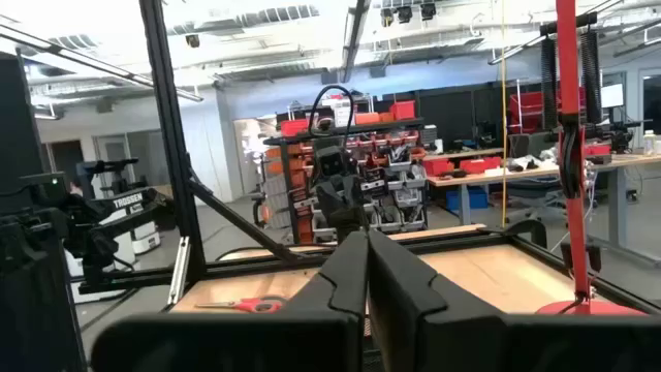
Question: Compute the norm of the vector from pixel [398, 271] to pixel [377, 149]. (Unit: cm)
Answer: 212.1 cm

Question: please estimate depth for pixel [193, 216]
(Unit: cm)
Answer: 72.9 cm

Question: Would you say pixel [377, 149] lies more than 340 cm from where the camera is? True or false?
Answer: false

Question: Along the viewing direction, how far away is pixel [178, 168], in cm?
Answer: 70.6 cm

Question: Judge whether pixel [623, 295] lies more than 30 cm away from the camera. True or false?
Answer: true

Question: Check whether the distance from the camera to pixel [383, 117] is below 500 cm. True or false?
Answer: true

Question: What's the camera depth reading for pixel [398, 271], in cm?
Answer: 7.5 cm

